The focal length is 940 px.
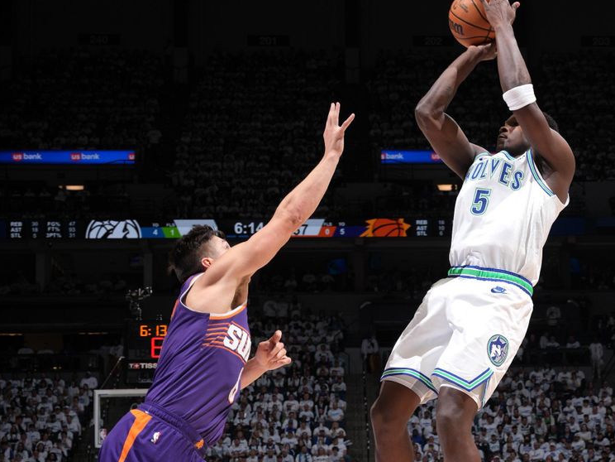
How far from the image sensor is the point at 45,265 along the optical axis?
1147 inches

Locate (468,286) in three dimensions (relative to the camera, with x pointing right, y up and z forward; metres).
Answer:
(0.84, -0.29, 4.87)

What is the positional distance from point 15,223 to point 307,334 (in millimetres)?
8525

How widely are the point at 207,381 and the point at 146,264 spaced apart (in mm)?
25173

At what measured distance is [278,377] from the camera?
69.2 feet

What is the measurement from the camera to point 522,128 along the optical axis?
5031 millimetres

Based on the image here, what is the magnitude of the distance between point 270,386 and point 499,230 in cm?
1644

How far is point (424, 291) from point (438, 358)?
918 inches

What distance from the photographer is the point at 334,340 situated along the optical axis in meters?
24.2

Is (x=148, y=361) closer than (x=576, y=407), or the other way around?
(x=148, y=361)

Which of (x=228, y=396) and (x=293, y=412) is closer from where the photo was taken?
(x=228, y=396)

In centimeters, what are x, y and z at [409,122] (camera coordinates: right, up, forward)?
(332, 353, 3037)

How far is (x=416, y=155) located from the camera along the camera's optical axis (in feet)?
95.4

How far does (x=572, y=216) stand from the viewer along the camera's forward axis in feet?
86.0

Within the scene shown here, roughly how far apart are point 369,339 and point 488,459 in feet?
24.6

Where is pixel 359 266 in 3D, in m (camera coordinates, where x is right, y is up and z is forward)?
(1.65, -1.12, 29.78)

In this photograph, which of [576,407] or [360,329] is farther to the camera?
[360,329]

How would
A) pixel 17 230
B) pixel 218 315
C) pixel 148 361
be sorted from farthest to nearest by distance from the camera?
pixel 17 230, pixel 148 361, pixel 218 315

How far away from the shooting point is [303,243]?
96.3 ft

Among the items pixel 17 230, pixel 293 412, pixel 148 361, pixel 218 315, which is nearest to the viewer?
pixel 218 315

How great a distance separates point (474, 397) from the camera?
462 centimetres

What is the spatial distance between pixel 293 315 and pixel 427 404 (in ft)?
22.8

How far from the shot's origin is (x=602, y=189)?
28.0m
